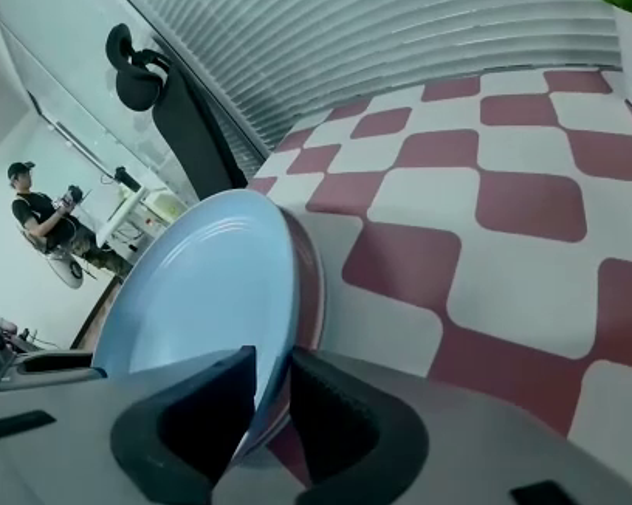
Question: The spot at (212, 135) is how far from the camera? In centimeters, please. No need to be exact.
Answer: 37 centimeters

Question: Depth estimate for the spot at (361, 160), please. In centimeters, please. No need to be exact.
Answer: 28 centimeters

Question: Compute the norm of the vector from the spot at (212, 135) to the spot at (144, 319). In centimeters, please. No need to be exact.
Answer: 34 centimeters

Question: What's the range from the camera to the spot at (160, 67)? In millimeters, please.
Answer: 417 millimeters

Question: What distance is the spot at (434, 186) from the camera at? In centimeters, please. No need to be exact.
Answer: 20 centimeters

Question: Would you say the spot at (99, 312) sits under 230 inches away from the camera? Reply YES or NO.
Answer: YES

